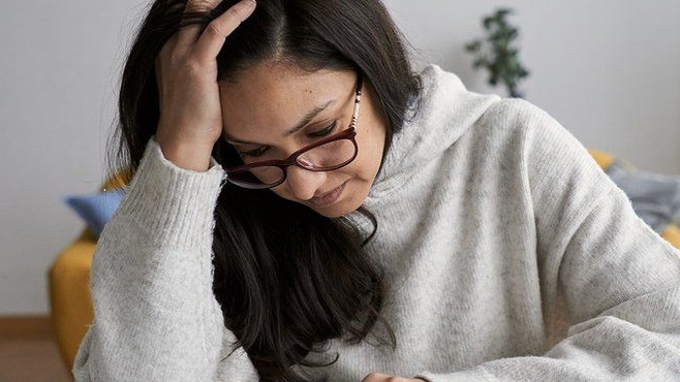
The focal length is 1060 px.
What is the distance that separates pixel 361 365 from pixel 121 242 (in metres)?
0.38

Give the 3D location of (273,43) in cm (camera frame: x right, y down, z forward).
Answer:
(-7, -16, 115)

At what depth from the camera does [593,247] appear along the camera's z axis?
1287mm

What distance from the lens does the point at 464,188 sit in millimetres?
1429

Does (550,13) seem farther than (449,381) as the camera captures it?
Yes

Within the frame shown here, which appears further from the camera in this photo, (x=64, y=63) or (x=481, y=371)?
(x=64, y=63)

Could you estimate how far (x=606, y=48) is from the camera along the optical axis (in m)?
4.42

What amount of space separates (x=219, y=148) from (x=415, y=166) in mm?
265

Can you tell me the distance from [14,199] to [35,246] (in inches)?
8.8

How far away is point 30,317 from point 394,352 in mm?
3684

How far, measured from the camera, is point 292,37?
1162mm

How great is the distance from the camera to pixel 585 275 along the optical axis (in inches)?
51.1

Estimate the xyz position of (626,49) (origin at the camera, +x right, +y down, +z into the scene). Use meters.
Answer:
(1.19, -0.59, 4.42)

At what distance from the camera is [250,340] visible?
51.2 inches

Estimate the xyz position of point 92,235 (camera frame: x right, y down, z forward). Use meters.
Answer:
(-0.79, 0.14, 3.36)

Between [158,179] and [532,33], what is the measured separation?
3.49m

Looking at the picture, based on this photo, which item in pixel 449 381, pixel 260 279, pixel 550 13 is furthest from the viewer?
pixel 550 13

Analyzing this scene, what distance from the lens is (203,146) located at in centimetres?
117

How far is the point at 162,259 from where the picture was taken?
1.17m

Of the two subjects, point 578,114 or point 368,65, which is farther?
point 578,114

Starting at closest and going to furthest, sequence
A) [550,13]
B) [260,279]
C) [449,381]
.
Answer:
[449,381], [260,279], [550,13]

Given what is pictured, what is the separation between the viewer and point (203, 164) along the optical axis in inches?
46.7

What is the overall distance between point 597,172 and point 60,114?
3641 millimetres
